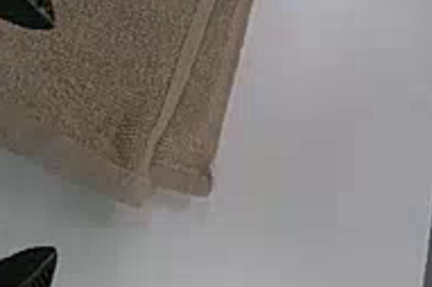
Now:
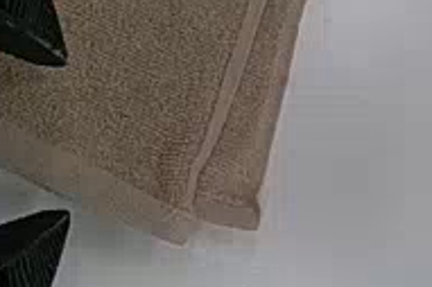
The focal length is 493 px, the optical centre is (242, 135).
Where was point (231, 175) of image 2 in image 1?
[185, 146]
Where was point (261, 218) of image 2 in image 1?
[213, 186]
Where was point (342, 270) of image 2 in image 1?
[288, 237]
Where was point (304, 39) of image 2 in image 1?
[254, 25]
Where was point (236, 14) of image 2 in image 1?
out of view
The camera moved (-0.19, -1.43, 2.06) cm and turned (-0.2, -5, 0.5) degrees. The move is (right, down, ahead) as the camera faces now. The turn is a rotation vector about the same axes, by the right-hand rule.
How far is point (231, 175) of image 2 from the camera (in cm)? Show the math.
Same point in image 1: (185, 146)
Lens distortion: small
Without the rotation = (185, 146) rotated by (0.2, 5, -0.5) degrees = (228, 145)
Disparity in y = 145 - 175 = -30 px
Pixels from centre = 145 - 135 = 10 px
Depth = (focal length * move down - pixels from centre * move ahead) / disparity = (493 * (-1.43) - 10 * 2.06) / (-30) = (-704.99 - 20.6) / (-30) = -725.59 / (-30) = 24.2 cm
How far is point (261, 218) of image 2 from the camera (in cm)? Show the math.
Same point in image 1: (213, 186)
Lens distortion: small
Without the rotation = (213, 186) rotated by (0.2, 5, -0.5) degrees = (256, 184)
Disparity in y = 184 - 218 = -34 px
Pixels from centre = 184 - 135 = 49 px
Depth = (focal length * move down - pixels from centre * move ahead) / disparity = (493 * (-1.43) - 49 * 2.06) / (-34) = (-704.99 - 100.94) / (-34) = -805.93 / (-34) = 23.7 cm
